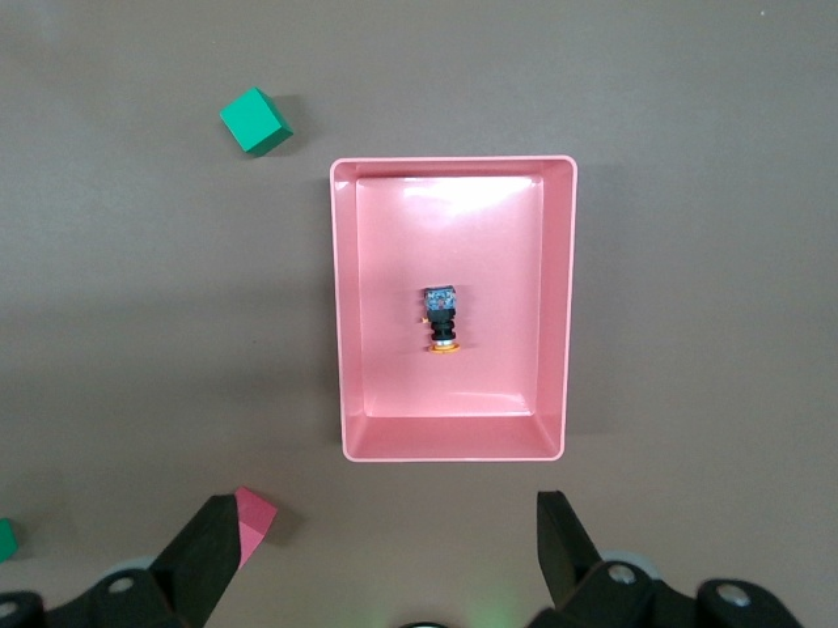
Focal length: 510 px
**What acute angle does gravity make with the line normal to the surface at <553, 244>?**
86 degrees

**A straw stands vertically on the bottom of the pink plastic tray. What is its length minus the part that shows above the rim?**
9.2 centimeters

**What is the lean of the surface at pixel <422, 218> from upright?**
89 degrees

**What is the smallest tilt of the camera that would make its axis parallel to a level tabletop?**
78 degrees

